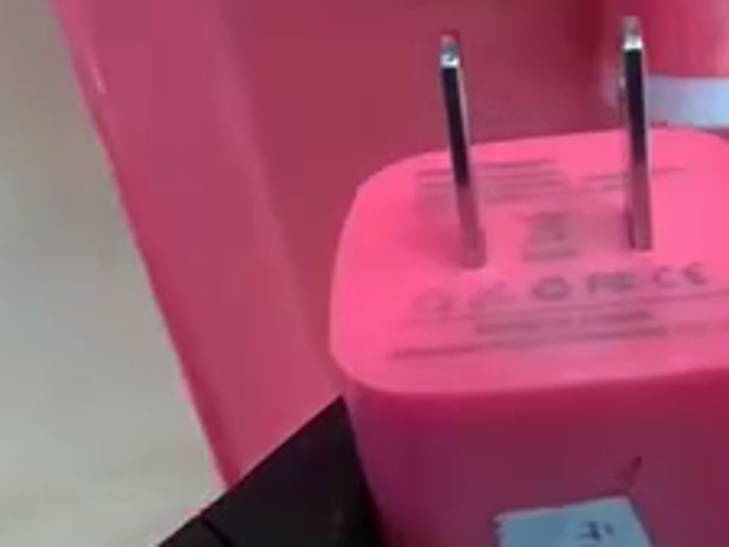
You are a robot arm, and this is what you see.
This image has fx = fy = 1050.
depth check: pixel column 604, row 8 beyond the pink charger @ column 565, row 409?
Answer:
yes
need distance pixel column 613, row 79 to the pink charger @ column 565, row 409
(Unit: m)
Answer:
around 0.088 metres
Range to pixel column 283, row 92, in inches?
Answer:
around 5.7 inches
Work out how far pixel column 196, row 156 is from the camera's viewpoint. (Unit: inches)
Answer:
around 5.8 inches
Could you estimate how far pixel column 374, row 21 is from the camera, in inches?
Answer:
around 5.6 inches
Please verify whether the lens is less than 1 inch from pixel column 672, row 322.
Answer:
no
